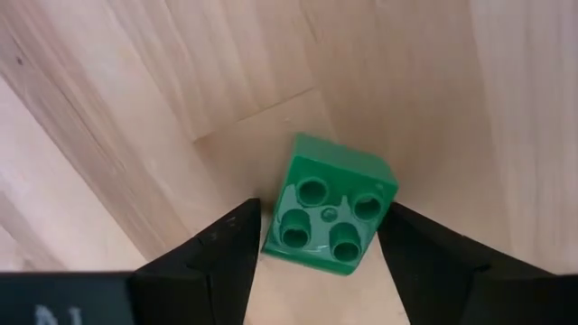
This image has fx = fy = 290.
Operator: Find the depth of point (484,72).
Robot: 3.4 inches
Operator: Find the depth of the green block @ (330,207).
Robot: 3.5 inches
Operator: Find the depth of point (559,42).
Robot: 3.2 inches
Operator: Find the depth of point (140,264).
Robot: 4.8 inches
